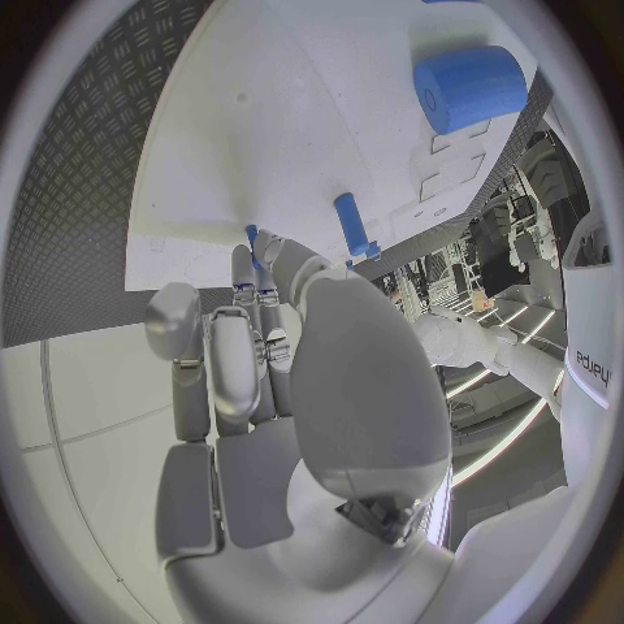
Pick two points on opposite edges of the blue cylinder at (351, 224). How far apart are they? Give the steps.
True size ≈ 4.1 cm
Endpoints: (342, 195), (361, 253)
Apparent size = √((361 - 342)² + (253 - 195)²) = 61 px
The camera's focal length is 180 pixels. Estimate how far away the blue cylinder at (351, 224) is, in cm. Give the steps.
Distance from the camera = focal length × true size / apparent size = 180 × 4.1 / 61 = 12.1 cm
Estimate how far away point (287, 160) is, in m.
0.087
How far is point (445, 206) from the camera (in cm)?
19.2
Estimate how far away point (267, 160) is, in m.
0.082
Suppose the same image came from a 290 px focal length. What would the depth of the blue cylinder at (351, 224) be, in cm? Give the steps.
Distance from the camera = focal length × true size / apparent size = 290 × 4.1 / 61 = 19.5 cm
